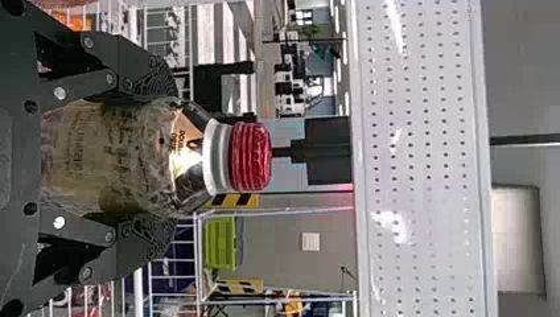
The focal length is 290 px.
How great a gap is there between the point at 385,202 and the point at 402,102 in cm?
14.8

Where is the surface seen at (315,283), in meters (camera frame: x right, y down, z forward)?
(0.243, 0.882, 1.994)

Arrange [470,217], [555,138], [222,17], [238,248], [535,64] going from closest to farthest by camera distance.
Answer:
[470,217] < [555,138] < [238,248] < [535,64] < [222,17]

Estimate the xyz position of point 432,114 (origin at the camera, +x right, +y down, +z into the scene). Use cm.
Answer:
(22.0, -6.2, 41.1)

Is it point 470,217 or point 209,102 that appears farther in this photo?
point 209,102

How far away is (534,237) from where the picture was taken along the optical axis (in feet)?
6.07

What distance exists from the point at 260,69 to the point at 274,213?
535.5cm

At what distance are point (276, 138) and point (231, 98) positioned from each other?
0.63m

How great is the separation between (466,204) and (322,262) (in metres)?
1.72

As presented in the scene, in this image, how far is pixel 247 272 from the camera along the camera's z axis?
2081 millimetres

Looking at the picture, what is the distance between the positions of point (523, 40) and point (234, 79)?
7.531ft

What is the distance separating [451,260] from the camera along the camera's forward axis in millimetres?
405

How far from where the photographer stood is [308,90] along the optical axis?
8.71 m

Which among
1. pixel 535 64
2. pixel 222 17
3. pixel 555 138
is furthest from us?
pixel 222 17

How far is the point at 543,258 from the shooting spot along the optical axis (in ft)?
6.02

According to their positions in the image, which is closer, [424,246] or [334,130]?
[424,246]

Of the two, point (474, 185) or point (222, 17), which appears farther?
point (222, 17)

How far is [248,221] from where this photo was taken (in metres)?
2.10

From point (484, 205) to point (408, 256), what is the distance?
12.9 cm

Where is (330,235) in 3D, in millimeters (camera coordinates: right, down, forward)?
(353, 546, 1990)

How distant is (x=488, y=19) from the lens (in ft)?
7.25

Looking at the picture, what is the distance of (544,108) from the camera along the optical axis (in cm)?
202.5

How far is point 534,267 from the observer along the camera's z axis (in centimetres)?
184.1
